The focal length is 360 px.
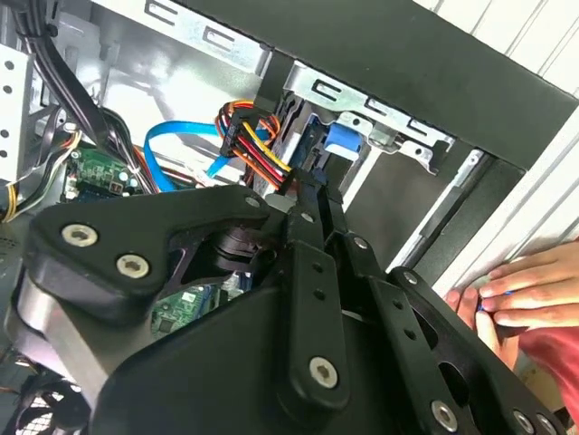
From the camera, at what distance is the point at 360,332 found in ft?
0.284

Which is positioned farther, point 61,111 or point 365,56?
point 61,111

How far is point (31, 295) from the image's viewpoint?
67 millimetres

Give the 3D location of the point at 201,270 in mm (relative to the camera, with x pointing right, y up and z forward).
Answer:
(-25, -16, 104)

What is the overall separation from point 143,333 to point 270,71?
112 millimetres

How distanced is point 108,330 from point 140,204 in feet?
0.101

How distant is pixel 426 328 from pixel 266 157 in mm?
95

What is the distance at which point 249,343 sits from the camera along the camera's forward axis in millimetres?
70

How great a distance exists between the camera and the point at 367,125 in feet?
0.550

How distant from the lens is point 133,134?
1.052 feet

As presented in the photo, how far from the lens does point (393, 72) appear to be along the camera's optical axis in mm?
143

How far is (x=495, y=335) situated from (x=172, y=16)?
0.435 metres

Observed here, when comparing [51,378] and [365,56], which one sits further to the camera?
[51,378]

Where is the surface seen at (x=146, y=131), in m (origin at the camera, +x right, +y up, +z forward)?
(-0.128, 0.076, 0.322)

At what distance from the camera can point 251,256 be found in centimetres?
11.2

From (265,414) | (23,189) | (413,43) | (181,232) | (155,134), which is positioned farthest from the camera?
(23,189)

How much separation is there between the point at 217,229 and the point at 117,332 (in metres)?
0.039

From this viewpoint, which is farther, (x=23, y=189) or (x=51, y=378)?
(x=51, y=378)

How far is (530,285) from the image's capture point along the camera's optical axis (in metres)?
0.385

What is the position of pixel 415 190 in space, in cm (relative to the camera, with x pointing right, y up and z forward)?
(8.2, 1.6, 23.0)

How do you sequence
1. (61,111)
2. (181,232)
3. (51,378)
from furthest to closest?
(51,378), (61,111), (181,232)

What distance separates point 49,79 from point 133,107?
0.138m

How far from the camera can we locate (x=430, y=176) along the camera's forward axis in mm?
217
